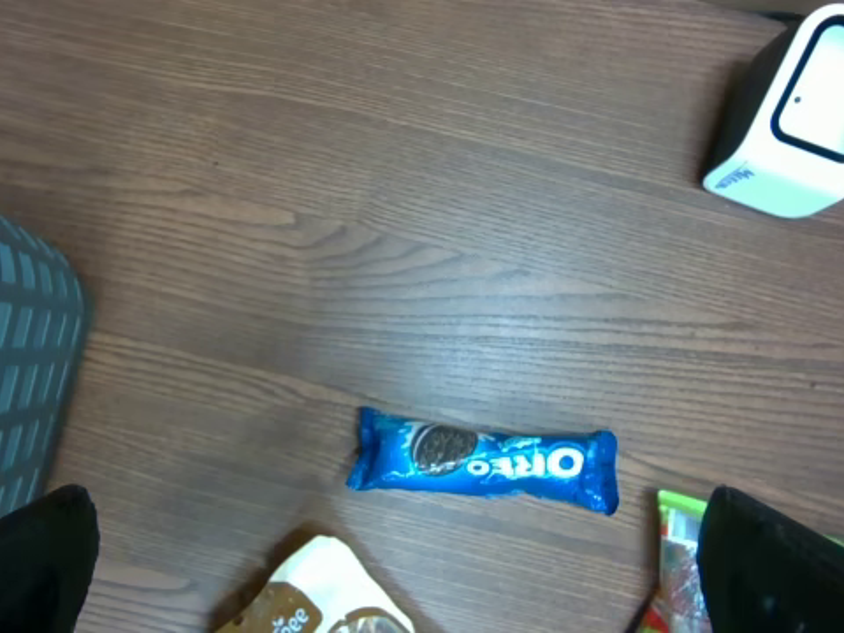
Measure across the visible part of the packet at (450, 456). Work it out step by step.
Actual size ≈ 18.4 cm
Edge pixels: (361, 448), (614, 473)
Size in the image = √((614 − 361)² + (473 − 448)²) = 254 px
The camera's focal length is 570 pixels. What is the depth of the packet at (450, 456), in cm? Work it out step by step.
Distance from the camera = focal length × actual size / size in the image = 570 × 18.4 / 254 = 41.3 cm
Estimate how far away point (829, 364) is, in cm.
45.4
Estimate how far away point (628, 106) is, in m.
0.461
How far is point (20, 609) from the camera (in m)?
0.078
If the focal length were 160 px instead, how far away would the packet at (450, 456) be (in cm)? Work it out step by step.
Distance from the camera = focal length × actual size / size in the image = 160 × 18.4 / 254 = 11.6 cm
